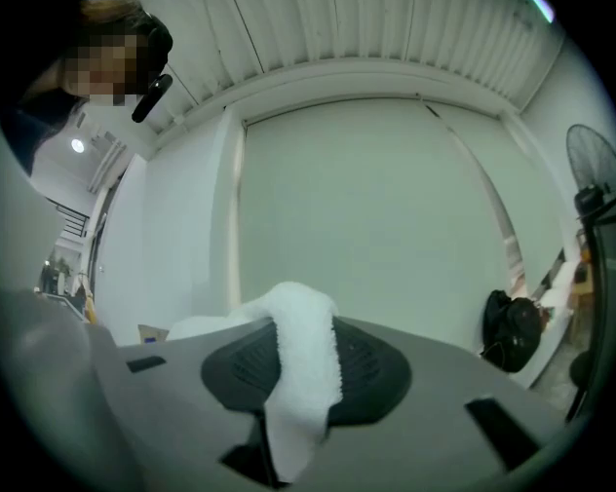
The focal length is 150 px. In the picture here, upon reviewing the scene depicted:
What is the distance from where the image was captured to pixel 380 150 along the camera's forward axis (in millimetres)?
741

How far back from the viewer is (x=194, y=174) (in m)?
0.720

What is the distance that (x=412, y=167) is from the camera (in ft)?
2.254

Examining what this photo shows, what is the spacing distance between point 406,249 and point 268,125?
4.264 ft

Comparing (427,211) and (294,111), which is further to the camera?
(294,111)

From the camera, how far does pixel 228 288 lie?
0.581 meters

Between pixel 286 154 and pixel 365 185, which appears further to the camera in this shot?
pixel 286 154

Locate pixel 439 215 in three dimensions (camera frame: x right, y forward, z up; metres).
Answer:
(0.680, 0.602, 0.154)

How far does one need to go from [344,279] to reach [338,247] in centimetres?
13.7

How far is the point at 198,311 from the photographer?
469mm

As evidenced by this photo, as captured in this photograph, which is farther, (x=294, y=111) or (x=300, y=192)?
(x=294, y=111)

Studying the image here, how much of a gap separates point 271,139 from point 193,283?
101.1cm

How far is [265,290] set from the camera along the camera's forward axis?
0.623 meters

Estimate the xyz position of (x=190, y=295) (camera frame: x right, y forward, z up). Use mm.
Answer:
(-504, 514, -215)

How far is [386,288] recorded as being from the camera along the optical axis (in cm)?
56.8

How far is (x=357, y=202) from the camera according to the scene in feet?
2.220

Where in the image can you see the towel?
(302,371)

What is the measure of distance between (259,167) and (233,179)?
0.594 ft
